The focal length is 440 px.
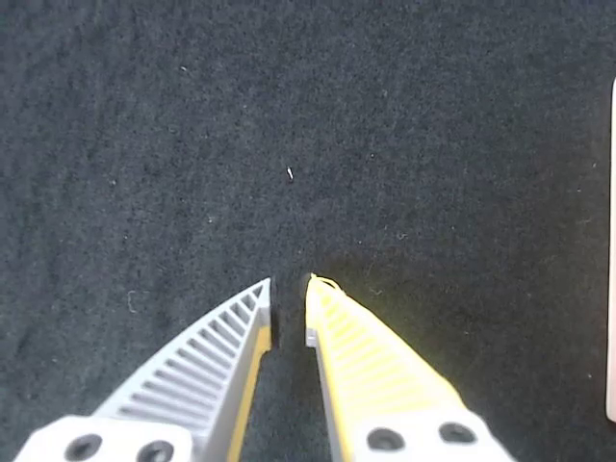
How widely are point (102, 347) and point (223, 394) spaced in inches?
3.28

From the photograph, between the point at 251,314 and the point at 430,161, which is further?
the point at 430,161

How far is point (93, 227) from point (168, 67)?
0.213ft

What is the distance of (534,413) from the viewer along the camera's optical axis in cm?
14.9

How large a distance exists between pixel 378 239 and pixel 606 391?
0.305 ft

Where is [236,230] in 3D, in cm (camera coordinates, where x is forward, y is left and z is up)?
(15.6, 2.2, -0.2)

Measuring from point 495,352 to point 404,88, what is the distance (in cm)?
9.9

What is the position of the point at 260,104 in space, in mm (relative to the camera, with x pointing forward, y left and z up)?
(162, 14, 45)

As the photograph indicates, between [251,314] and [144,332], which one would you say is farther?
[144,332]

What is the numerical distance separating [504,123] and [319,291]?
0.095 metres

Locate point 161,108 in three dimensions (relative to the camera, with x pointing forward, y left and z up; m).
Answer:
(0.162, 0.050, 0.043)

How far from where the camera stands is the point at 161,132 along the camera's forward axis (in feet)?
0.528

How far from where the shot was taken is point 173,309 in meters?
0.153

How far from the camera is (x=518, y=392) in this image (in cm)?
15.0

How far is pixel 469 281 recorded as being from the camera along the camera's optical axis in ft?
0.505

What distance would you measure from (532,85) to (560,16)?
0.030 meters

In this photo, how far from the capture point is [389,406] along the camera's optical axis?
85 millimetres

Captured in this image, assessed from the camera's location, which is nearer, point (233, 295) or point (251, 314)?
point (251, 314)

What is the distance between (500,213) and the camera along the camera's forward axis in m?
0.157

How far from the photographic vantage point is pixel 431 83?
0.162 m

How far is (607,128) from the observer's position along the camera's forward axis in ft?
0.525
